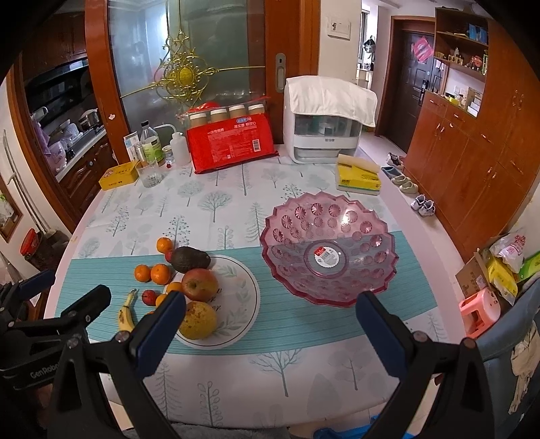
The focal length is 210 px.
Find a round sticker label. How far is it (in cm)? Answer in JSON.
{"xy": [327, 256], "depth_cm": 43.7}
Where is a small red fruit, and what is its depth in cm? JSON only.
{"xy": [149, 298], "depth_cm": 34.6}
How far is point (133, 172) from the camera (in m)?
0.646
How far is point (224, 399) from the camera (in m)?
0.254
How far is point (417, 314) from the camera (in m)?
0.335
